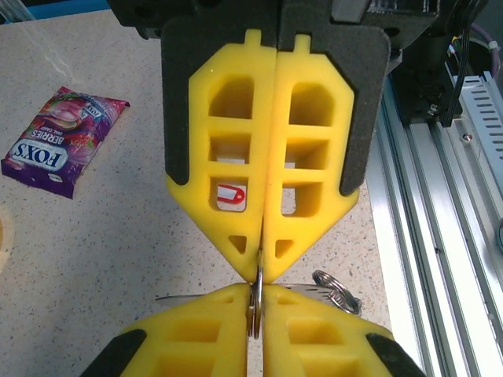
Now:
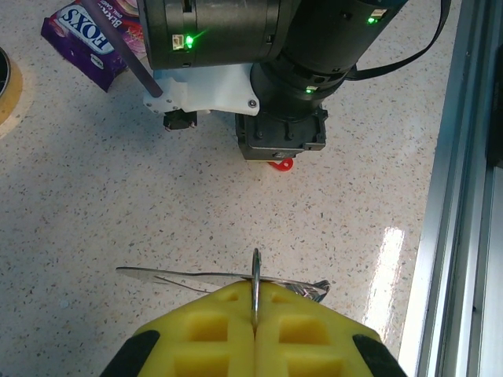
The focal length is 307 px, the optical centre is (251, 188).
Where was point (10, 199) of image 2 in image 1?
[23, 324]
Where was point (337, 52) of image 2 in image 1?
moved
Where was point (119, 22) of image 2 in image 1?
[62, 138]
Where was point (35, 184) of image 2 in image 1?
[40, 301]
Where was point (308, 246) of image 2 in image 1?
hidden
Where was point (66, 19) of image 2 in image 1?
[18, 154]
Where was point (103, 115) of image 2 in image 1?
[76, 219]
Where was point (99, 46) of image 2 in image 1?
[52, 165]
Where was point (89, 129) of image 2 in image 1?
[69, 236]
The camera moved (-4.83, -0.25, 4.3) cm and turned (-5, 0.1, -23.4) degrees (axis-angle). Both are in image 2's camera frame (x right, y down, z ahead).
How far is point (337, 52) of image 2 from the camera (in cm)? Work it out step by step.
Same point in image 1: it moved, so can't triangulate
Estimated depth ≈ 15.7 cm
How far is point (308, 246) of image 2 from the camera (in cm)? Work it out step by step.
Same point in image 1: hidden, so can't triangulate
Estimated depth ≈ 29.0 cm
